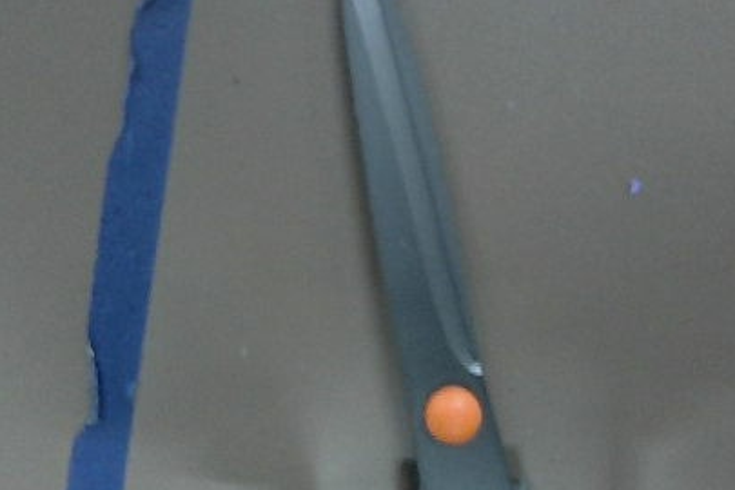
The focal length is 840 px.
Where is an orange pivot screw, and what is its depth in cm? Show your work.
Location: (452, 416)
Edges: (453, 385), (453, 445)
Size in pixels = 445 - 385 = 60 px
Real size ≈ 1.0 cm
Depth = focal length × real size / size in pixels = 840 × 1.0 / 60 = 14.0 cm
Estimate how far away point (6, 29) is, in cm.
13.9
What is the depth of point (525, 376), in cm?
15.3
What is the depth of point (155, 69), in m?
0.141
